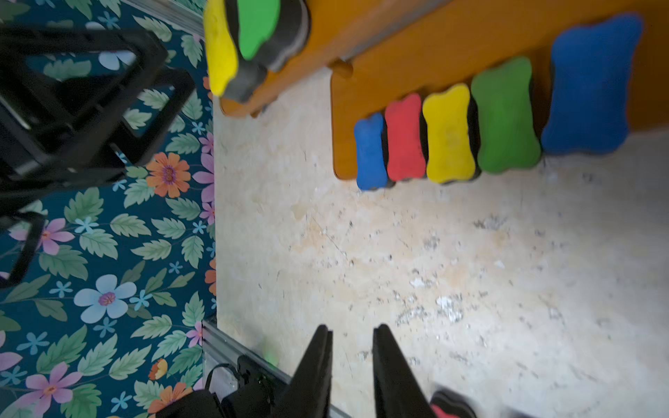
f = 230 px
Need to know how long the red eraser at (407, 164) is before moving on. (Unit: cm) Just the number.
7
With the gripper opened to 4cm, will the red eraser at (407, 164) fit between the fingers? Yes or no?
yes
